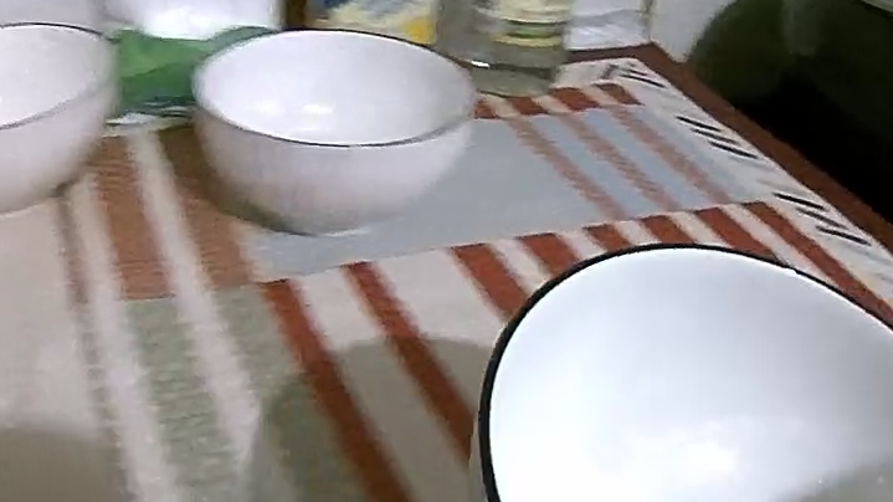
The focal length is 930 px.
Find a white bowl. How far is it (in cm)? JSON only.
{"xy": [334, 112], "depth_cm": 40.8}
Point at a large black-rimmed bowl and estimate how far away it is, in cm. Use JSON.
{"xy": [720, 404], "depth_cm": 20.8}
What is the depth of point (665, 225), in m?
0.432
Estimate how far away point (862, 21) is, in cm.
48.9
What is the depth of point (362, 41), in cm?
40.8
